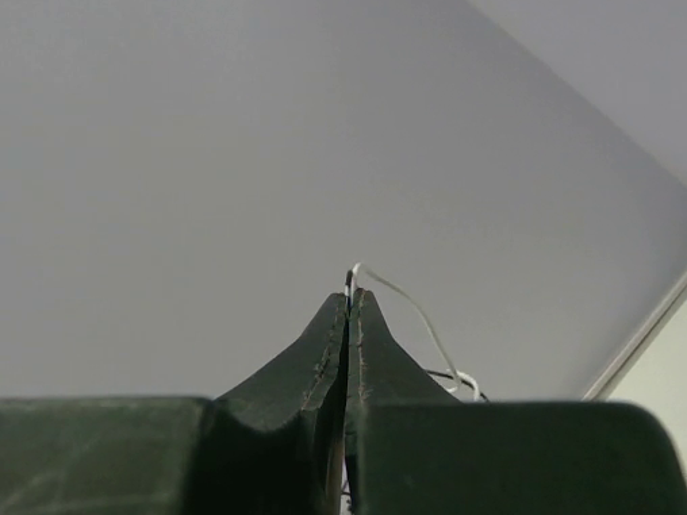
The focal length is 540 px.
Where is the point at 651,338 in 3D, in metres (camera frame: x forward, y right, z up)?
(0.723, 0.429, -0.113)

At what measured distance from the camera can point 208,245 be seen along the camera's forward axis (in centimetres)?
67.1

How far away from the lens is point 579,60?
0.586m

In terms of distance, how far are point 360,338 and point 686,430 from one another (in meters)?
0.653

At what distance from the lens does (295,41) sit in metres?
0.614

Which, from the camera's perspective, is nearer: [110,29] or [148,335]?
[110,29]

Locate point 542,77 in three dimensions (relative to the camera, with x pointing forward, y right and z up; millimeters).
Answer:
(650, 251, 226)

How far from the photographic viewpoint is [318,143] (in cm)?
64.9

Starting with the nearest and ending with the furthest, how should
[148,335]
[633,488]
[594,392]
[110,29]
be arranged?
[633,488]
[110,29]
[148,335]
[594,392]

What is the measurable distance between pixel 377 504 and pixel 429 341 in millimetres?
717

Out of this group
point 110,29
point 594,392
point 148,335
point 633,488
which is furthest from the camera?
point 594,392

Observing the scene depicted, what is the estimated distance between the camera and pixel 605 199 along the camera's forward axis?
0.698m

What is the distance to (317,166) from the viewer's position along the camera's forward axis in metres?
0.657

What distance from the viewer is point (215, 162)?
644 mm

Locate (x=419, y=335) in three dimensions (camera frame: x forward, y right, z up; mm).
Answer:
(728, 104, -106)

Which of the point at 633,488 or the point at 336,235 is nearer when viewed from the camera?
the point at 633,488

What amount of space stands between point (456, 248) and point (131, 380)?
17.99 inches

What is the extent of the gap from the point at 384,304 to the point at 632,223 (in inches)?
14.11

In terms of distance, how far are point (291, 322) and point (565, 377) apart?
0.405 metres

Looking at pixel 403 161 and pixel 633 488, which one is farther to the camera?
pixel 403 161

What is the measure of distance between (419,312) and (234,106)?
350mm

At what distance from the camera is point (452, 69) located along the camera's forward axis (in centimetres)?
63.9

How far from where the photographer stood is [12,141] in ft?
2.019
